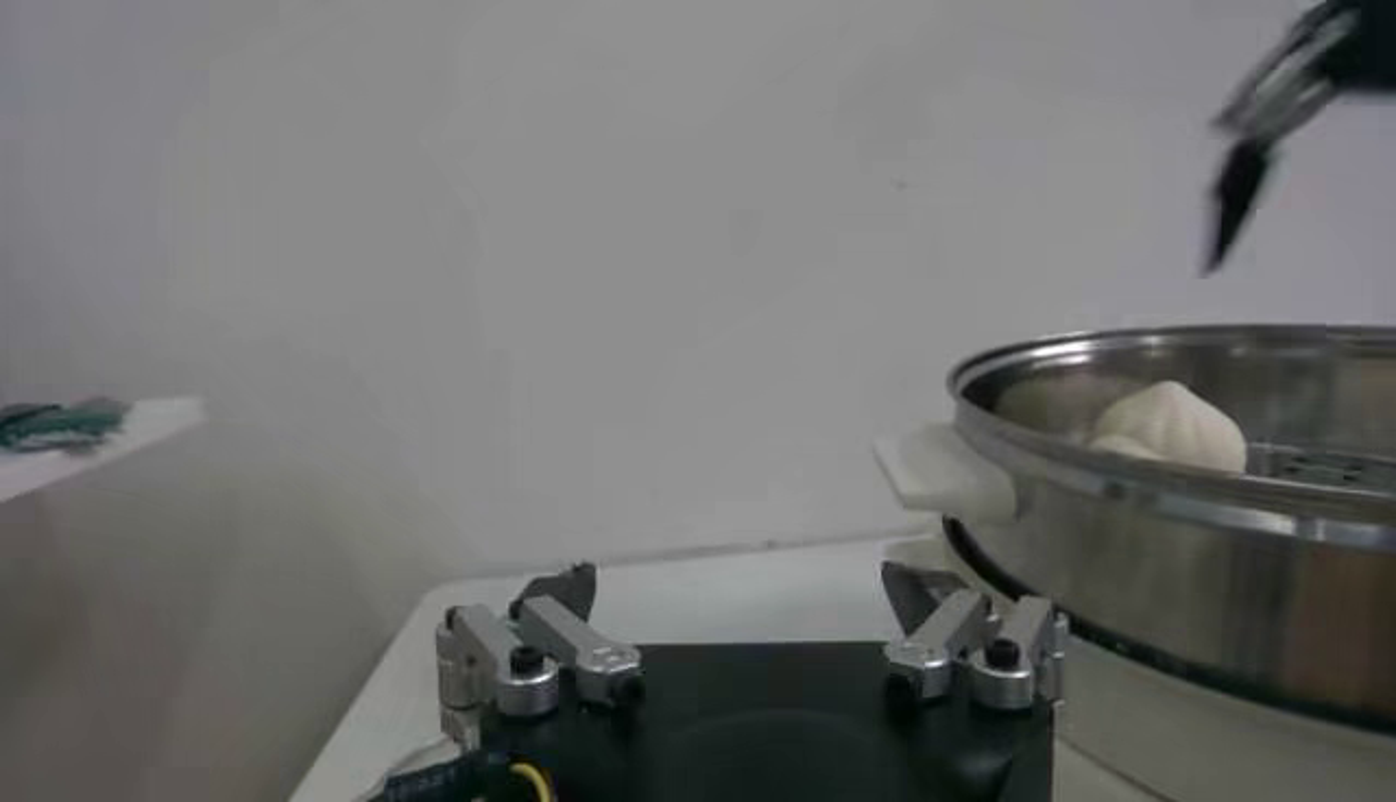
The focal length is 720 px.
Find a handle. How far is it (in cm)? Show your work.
Position in the image: (947, 482)
Edges: (886, 474), (1006, 474)
Size in pixels = 1006 - 886 = 120 px
Real size ~ 4.9 cm
Depth = focal length * real size / size in pixels = 720 * 4.9 / 120 = 29.4 cm
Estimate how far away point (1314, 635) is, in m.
0.207
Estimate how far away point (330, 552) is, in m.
0.669
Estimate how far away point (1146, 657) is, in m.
0.241
